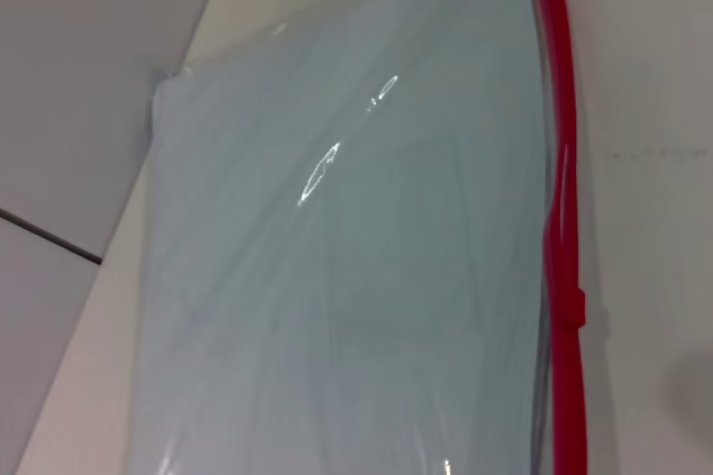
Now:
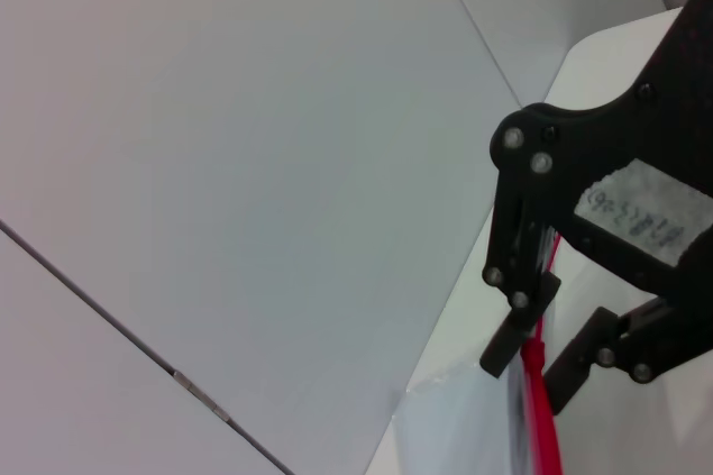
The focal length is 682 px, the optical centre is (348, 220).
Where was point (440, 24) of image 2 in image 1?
out of view
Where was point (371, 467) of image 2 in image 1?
[133, 198]
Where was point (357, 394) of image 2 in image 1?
[100, 113]
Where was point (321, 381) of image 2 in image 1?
[40, 98]
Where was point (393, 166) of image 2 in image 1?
out of view
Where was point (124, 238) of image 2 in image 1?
out of view
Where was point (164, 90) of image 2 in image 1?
out of view
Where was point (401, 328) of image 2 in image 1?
[153, 27]
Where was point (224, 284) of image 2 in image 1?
out of view
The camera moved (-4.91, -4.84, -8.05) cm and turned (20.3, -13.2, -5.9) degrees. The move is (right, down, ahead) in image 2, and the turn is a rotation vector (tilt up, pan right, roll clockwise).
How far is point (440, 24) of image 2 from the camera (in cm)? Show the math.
In image 1: out of view, so can't triangulate
Depth: about 55.7 cm
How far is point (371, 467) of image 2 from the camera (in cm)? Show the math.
In image 1: (133, 198)
Lens distortion: small
Without the rotation = (133, 198) rotated by (-20.3, 13.2, 5.9) degrees = (283, 429)
Disparity in x = 283 - 371 = -88 px
Pixels from centre = 283 - 348 = -65 px
Depth = (focal length * move right - pixels from centre * move ahead) / disparity = (682 * (-4.91) - (-65) * (-8.05)) / (-88) = (-3348.62 - 523.25) / (-88) = -3871.87 / (-88) = 44.0 cm
